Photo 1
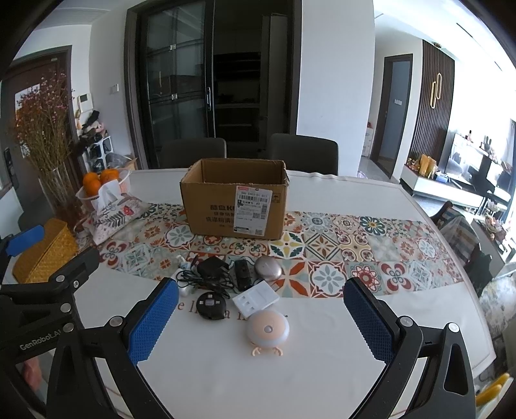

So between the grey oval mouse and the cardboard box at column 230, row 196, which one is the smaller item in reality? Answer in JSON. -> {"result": "grey oval mouse"}
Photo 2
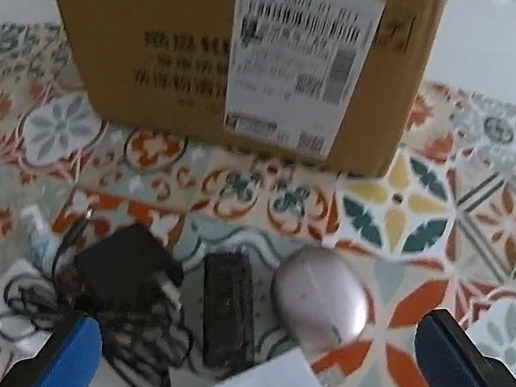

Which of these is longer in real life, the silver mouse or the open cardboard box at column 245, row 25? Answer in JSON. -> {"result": "open cardboard box"}
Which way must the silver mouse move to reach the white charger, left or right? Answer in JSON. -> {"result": "left"}
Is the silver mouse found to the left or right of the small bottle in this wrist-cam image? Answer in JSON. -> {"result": "right"}
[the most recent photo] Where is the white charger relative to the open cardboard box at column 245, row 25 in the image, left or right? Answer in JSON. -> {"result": "left"}
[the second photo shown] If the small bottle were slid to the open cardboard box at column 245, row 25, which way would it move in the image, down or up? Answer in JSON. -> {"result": "up"}
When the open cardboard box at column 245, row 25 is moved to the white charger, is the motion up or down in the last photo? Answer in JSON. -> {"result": "down"}
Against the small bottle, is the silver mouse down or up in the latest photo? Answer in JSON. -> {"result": "down"}
